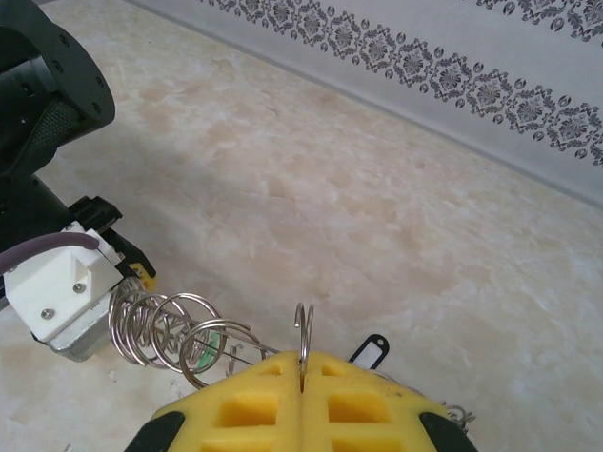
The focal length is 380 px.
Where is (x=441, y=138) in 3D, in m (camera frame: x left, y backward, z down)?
(-0.215, -0.574, -0.134)

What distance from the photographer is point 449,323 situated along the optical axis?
368 millimetres

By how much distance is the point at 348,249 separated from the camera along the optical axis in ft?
1.34

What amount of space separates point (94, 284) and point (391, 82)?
54.1 cm

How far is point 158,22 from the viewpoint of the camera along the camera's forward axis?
697 mm

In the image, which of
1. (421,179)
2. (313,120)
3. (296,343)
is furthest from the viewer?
(313,120)

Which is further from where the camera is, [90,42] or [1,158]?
[90,42]

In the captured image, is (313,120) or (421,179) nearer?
(421,179)

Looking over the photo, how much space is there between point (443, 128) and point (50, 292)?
573mm

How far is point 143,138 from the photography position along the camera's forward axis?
1.584 feet

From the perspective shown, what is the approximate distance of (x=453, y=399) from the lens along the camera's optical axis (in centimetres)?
32.0

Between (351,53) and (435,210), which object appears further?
(351,53)

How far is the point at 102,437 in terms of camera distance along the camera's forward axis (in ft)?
0.88

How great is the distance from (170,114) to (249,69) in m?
0.18

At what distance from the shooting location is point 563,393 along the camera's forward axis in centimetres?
33.6

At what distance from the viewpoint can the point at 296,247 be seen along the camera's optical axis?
0.40 meters

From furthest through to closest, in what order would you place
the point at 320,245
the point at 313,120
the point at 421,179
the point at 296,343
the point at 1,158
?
the point at 313,120
the point at 421,179
the point at 320,245
the point at 296,343
the point at 1,158

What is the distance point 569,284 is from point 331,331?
0.29m

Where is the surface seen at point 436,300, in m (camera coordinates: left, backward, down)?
(-0.139, -0.383, 0.076)

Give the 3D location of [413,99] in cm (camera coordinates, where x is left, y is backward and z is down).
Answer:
(-18.0, -59.9, -20.2)

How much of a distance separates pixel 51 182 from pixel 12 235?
23.2 cm

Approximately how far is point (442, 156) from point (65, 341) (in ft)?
1.65

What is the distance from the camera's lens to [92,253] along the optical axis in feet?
0.69
